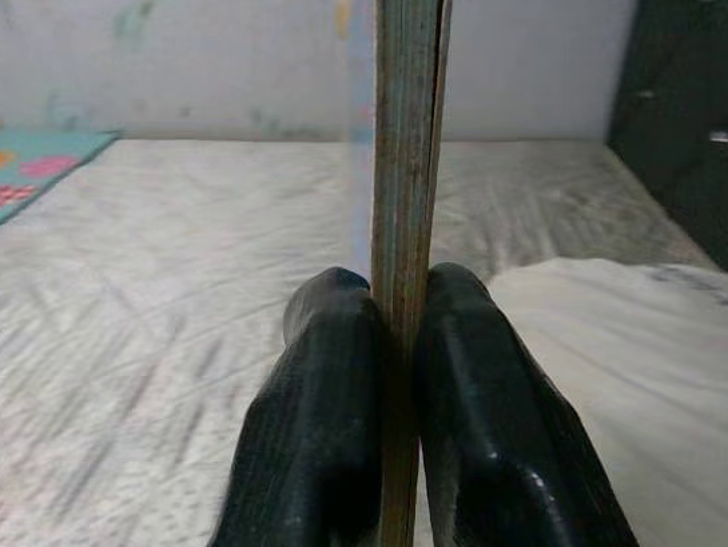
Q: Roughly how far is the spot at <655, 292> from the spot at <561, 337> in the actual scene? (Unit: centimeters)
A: 11.1 centimeters
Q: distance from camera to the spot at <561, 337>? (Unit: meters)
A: 0.531 meters
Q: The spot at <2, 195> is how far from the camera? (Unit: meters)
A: 1.107 meters
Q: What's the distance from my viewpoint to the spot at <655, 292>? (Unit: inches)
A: 21.7 inches
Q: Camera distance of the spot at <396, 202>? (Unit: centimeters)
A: 8.1 centimeters
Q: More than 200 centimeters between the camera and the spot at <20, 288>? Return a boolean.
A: false
